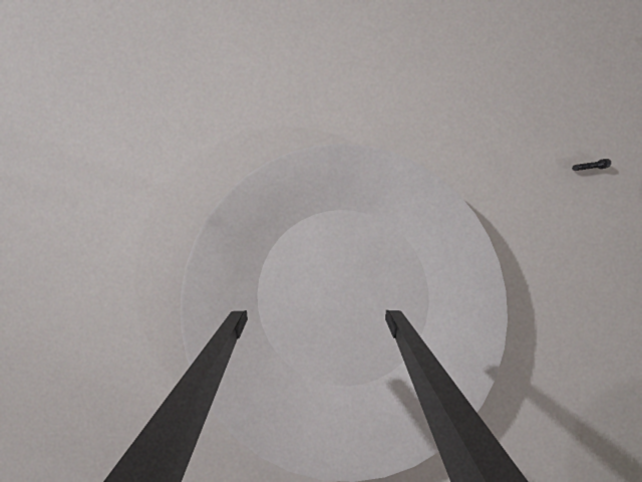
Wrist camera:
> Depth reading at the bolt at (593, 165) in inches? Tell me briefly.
I'd estimate 9.3 in.
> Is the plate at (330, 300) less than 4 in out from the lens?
no
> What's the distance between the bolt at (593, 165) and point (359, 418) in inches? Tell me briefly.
Estimated: 12.1 in.
